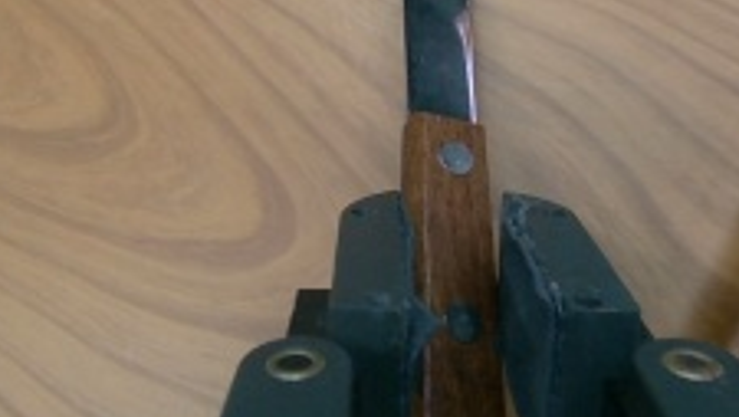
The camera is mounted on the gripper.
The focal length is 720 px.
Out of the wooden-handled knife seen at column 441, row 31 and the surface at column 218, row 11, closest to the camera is the wooden-handled knife seen at column 441, row 31.
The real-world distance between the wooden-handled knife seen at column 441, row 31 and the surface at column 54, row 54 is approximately 9.7 centimetres.
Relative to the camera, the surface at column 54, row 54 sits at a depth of 16.9 centimetres.
